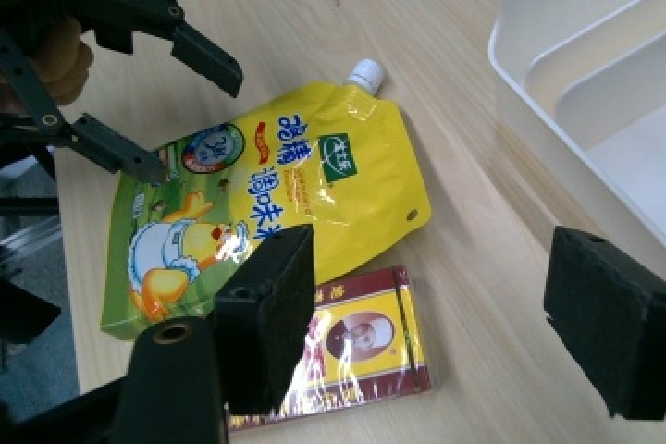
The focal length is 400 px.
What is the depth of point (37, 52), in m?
0.208
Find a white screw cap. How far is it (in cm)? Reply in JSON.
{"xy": [367, 76], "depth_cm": 26.0}
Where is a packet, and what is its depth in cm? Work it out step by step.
Pixel: (309, 161)
Opposite edges: (108, 271), (410, 143)
Span in pixels = sqrt((410 - 108)^2 + (271 - 143)^2) = 328 px
Actual span ≈ 19.6 cm
Depth = focal length * actual span / span in pixels = 400 * 19.6 / 328 = 23.9 cm
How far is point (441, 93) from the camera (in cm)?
26.5
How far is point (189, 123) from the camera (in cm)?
30.7
